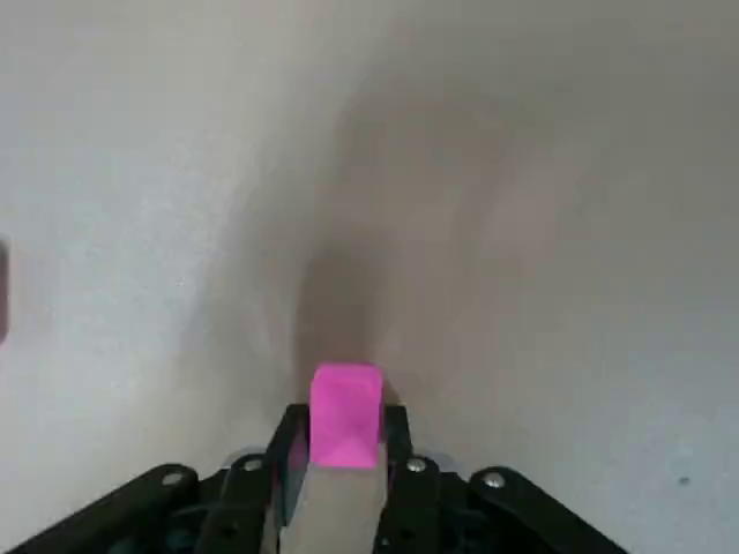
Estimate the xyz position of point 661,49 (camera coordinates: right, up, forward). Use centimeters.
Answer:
(8.2, 6.6, 12.5)

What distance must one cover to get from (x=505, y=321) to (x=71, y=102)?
154 mm

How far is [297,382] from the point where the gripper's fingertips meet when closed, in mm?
24

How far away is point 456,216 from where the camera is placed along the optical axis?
0.140m

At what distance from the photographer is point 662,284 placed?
0.141m

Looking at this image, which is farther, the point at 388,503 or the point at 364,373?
the point at 364,373

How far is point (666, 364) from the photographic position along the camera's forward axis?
0.147 meters

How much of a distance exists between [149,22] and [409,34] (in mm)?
77

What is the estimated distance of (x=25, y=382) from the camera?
0.162 m

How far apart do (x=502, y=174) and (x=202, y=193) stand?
0.094 meters

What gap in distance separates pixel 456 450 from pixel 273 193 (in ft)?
0.357

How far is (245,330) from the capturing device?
0.153 metres

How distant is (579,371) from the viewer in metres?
0.149

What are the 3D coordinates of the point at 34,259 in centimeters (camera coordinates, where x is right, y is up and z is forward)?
(-11.5, 0.8, 15.1)

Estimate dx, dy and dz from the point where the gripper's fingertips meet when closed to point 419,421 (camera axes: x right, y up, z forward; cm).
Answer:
(2.5, 0.2, 0.1)

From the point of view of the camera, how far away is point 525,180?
13.6cm

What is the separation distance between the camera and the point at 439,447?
0.159 metres

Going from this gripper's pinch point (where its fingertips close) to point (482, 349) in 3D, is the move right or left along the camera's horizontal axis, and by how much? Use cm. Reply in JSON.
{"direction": "right", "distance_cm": 4.5}

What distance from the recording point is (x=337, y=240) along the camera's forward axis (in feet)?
0.472

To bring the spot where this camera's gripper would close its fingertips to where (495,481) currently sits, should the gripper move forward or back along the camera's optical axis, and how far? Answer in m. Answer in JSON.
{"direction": "back", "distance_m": 0.056}

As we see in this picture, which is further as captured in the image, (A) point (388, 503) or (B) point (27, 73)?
(B) point (27, 73)

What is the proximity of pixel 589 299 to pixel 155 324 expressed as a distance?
146 mm

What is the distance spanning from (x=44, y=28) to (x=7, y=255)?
7.4cm

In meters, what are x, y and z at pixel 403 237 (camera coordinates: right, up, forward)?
(0.010, 0.015, 0.142)

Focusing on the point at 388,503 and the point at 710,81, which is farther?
the point at 710,81
